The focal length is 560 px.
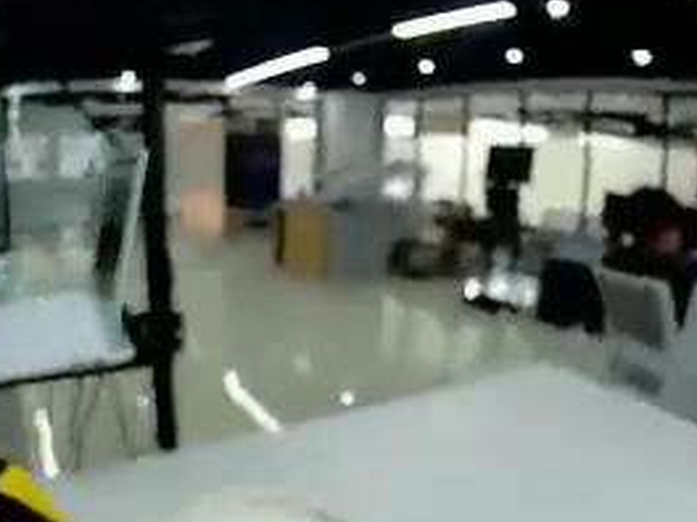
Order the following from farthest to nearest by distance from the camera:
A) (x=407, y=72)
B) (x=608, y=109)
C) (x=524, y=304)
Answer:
1. (x=407, y=72)
2. (x=608, y=109)
3. (x=524, y=304)

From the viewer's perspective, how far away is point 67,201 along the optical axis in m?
5.92

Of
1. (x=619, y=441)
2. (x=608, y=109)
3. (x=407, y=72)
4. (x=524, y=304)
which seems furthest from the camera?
(x=407, y=72)

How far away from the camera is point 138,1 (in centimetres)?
57.7

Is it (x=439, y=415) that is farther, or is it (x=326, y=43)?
(x=326, y=43)

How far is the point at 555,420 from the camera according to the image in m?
0.88

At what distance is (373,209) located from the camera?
223.91 inches

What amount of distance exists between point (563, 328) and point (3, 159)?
19.986ft

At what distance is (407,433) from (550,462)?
21.9 cm

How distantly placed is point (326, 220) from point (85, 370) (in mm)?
4911

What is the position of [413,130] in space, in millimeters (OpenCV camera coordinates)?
(746, -1463, 6145)

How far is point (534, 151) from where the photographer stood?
4.53 meters

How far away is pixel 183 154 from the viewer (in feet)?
20.90

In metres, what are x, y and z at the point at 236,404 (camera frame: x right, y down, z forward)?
(-0.582, 0.753, 2.829)

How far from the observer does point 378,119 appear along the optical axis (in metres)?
6.19

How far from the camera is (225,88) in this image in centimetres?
631.6

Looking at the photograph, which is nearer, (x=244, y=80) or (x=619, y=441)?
(x=619, y=441)

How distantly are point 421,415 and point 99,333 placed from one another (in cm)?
51.0

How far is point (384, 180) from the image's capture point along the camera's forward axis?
19.698 ft

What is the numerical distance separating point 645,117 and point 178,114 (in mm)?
5210

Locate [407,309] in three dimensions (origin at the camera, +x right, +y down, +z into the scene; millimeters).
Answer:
(524, 418, 4899)

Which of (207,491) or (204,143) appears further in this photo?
(204,143)

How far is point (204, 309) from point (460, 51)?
3905 millimetres
